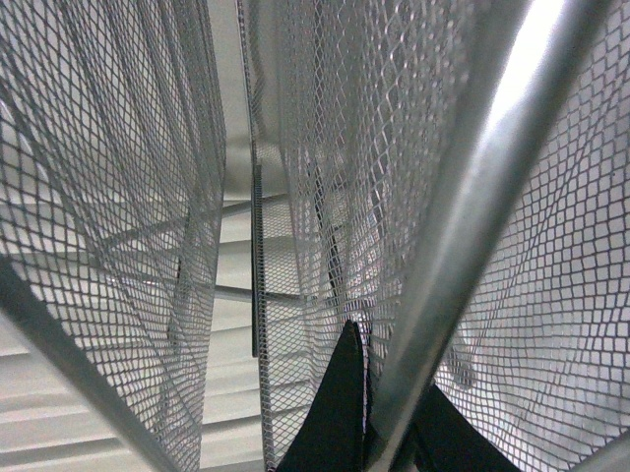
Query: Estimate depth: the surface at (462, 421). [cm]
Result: It's 6.6cm away.
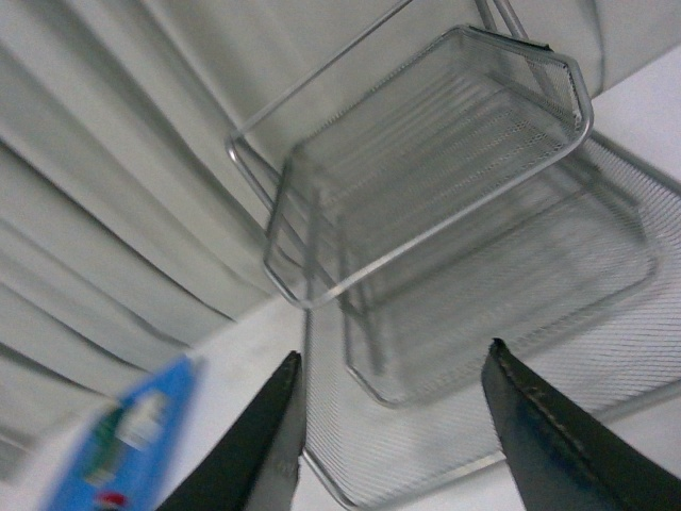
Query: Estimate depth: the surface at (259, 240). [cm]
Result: It's 63.5cm away.
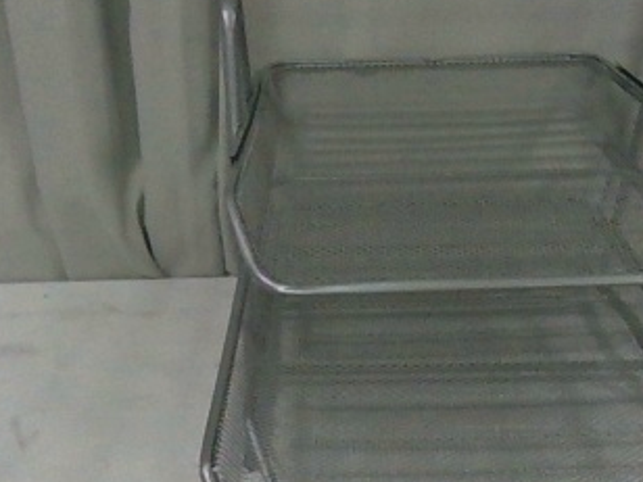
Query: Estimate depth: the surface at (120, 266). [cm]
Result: It's 73.7cm away.
